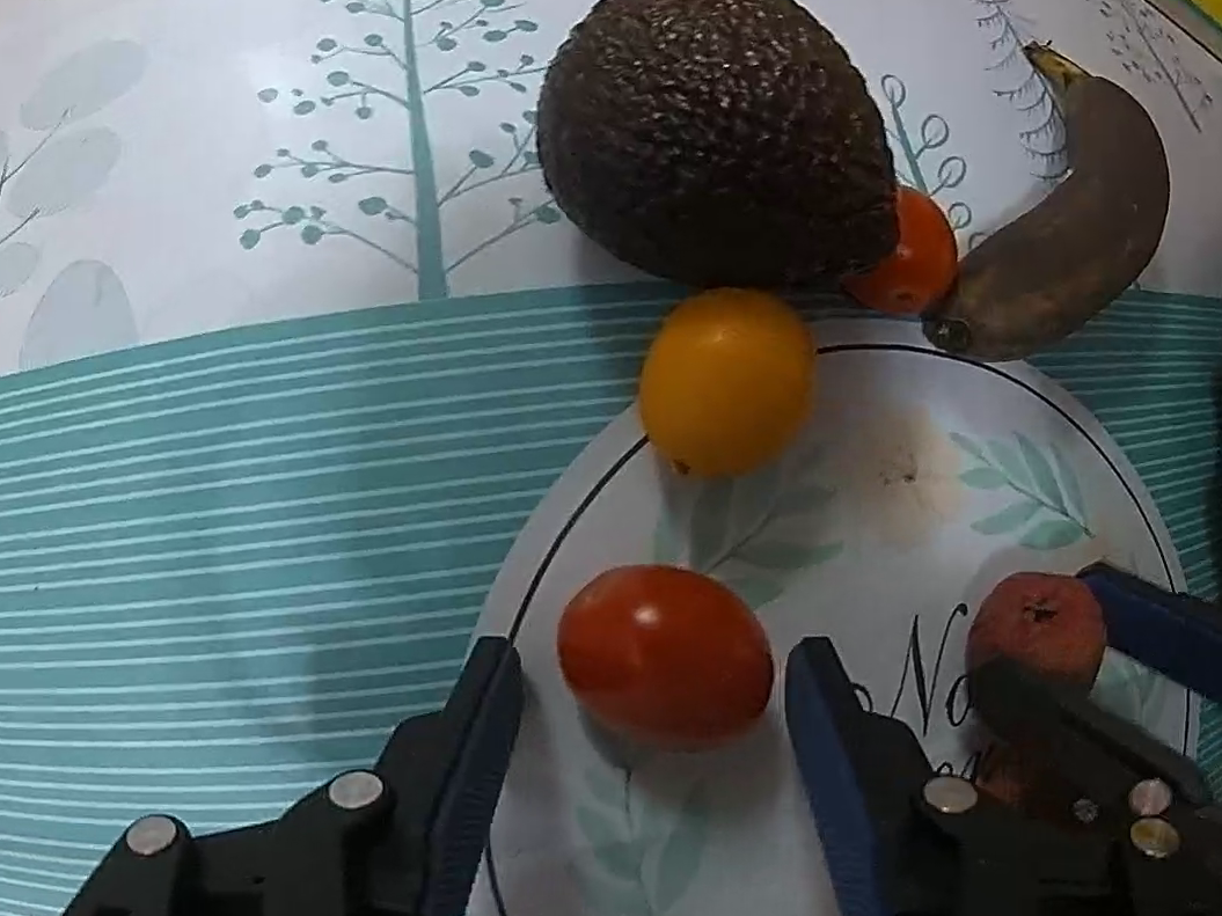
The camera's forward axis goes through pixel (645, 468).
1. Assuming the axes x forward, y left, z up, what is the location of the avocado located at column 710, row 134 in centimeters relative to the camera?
10.0, -1.0, 5.2
